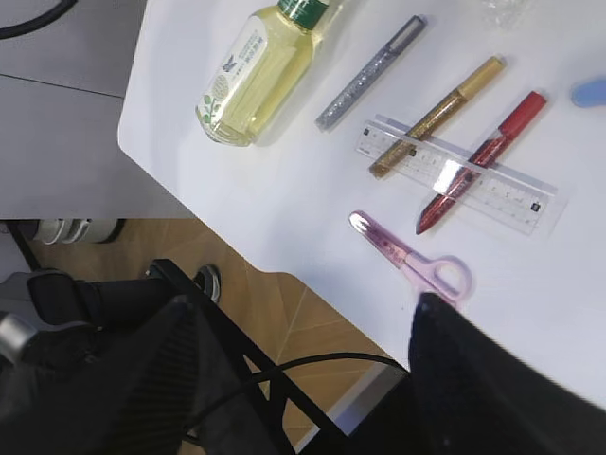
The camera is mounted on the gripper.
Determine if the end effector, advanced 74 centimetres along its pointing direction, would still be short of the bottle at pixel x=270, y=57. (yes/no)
No.

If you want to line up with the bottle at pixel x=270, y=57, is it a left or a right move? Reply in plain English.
Aligning the TCP with the bottle at pixel x=270, y=57 requires a shift to the left.

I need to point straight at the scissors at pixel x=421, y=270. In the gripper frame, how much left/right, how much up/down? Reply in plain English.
The alignment correction needed for the scissors at pixel x=421, y=270 in the gripper's own frame is 4.0 inches right and 5.0 inches down.

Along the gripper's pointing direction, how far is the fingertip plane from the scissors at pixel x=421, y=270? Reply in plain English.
The gripper's remaining advance to be level with the scissors at pixel x=421, y=270 is 8.7 inches.

